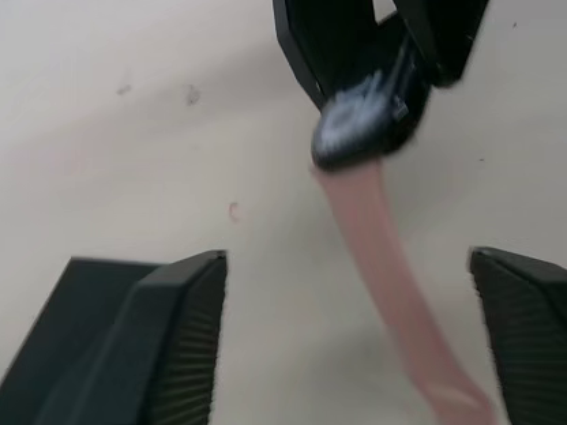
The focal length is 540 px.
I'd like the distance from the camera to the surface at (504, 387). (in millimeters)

I'd estimate 87 mm.

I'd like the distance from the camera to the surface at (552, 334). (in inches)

2.7 in from the camera.

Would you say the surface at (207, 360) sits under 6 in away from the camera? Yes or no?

yes

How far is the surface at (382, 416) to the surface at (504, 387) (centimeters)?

My estimate is 4.9 cm.

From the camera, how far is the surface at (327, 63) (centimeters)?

Close to 12.8 cm.

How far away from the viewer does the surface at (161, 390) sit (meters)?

Approximately 0.062 m.

